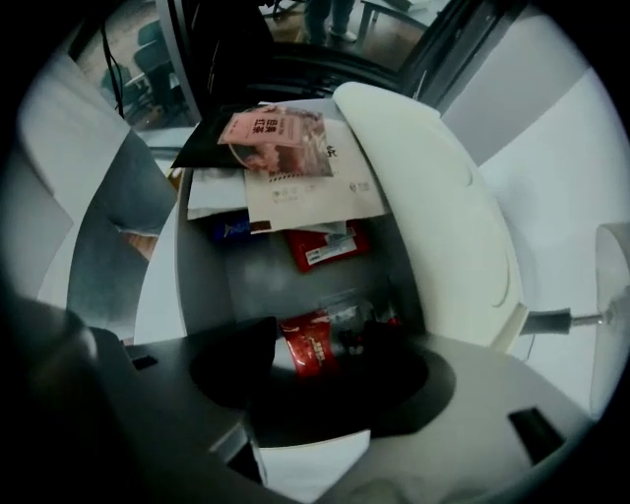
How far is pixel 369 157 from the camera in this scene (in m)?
0.09

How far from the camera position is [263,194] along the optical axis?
76 mm

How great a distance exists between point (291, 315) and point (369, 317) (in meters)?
0.06

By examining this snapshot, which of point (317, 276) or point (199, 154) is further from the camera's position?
point (317, 276)

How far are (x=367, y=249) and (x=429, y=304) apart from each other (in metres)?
0.06

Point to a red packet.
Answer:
(313, 347)

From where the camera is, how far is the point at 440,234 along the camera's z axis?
6.8 cm

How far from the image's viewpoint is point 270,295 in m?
0.11

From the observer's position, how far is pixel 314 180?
81mm

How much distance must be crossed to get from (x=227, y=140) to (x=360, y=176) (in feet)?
0.28

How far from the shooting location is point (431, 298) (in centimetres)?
6.3

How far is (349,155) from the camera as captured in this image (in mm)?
88

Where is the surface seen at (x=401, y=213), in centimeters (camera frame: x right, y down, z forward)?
(4.6, -1.9, 7.4)

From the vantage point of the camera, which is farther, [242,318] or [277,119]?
[242,318]

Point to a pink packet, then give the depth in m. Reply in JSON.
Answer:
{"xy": [281, 139], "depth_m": 0.079}

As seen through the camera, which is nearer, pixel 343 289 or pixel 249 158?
pixel 249 158

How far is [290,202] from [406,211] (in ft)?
0.21

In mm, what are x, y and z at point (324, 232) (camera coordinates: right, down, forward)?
(6, -12, 110)

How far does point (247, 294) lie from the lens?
0.360 feet
